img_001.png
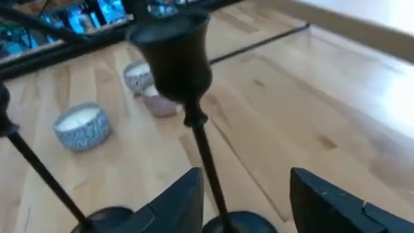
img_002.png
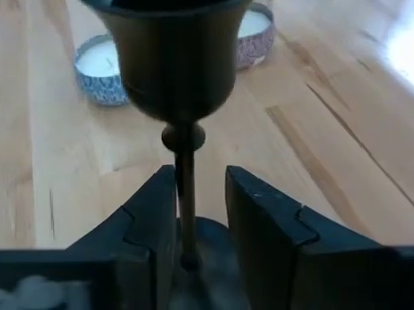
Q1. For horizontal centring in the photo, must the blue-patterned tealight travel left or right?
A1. right

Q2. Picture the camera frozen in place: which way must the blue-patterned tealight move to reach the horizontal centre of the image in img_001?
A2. right

